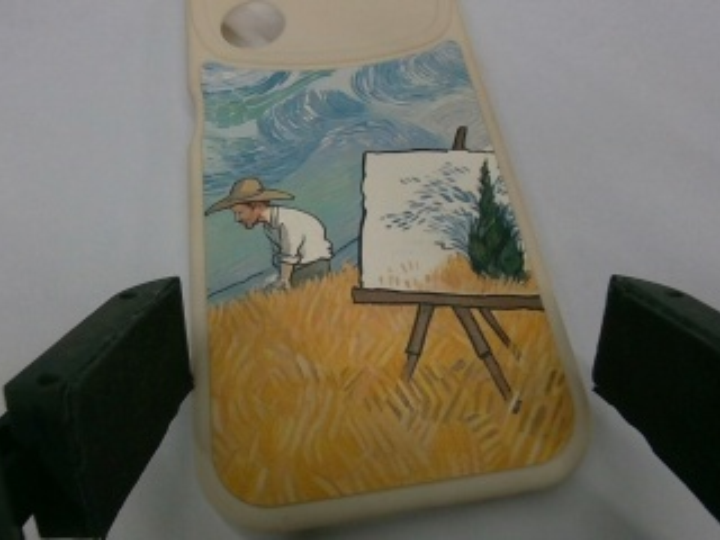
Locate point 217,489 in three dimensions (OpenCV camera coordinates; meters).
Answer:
(-0.024, 0.037, 0.081)

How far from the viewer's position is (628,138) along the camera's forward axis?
14.4 cm

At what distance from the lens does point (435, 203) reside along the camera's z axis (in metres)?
0.106

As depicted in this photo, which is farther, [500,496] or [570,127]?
[570,127]

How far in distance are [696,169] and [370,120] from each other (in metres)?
0.096

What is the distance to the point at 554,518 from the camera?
0.100 m

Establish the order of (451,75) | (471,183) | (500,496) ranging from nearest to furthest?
1. (500,496)
2. (471,183)
3. (451,75)

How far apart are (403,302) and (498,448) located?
3.1 centimetres

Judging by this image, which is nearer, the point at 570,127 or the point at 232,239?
the point at 232,239

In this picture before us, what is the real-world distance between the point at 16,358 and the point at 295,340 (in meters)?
0.070

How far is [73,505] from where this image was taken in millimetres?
60

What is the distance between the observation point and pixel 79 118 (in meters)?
0.137

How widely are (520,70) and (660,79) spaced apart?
4.4 cm

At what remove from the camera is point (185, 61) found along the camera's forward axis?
5.81 inches

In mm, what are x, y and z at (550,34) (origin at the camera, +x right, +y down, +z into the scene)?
(62, -76, 159)

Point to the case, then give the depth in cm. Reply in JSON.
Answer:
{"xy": [381, 372], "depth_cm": 8.9}

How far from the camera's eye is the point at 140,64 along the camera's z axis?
0.481 ft

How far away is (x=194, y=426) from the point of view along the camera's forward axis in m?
0.086
